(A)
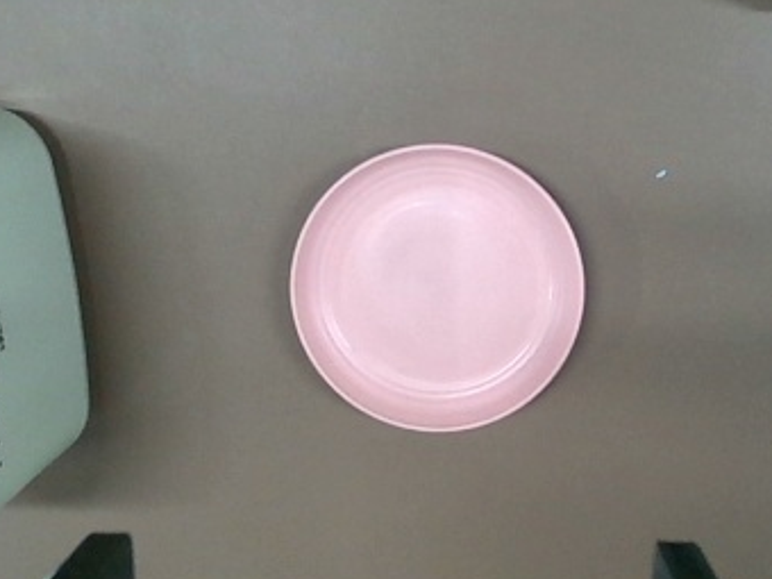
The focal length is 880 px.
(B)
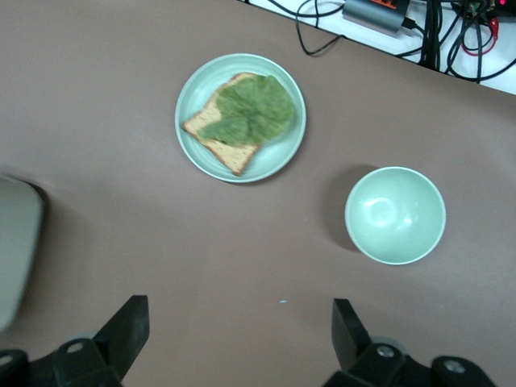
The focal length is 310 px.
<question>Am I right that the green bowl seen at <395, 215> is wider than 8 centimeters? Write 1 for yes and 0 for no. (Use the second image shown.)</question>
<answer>1</answer>
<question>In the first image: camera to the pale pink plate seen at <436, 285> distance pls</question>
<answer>61.8 centimeters</answer>
